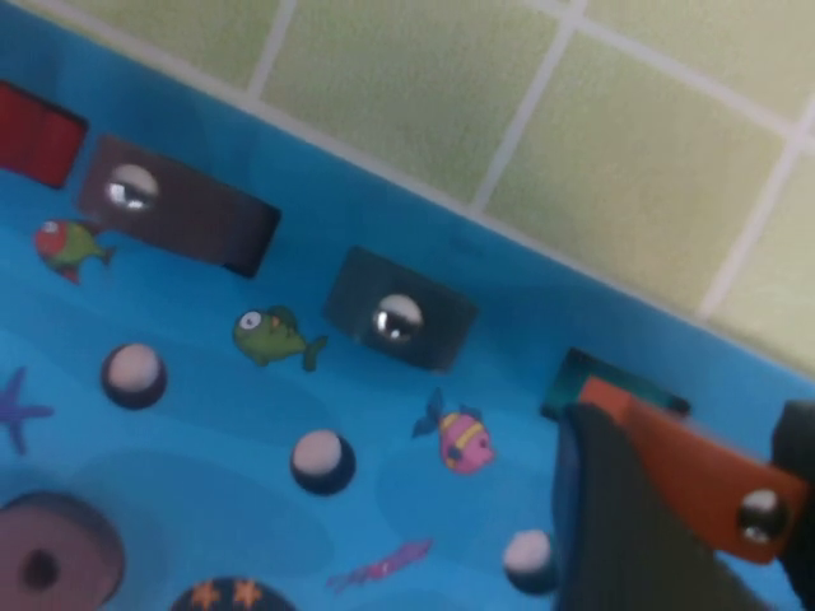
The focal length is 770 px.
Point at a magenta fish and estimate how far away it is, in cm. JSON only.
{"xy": [411, 553], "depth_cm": 14.6}
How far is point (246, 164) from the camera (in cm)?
13.8
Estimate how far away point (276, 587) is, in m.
0.146
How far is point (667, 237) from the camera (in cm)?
15.7
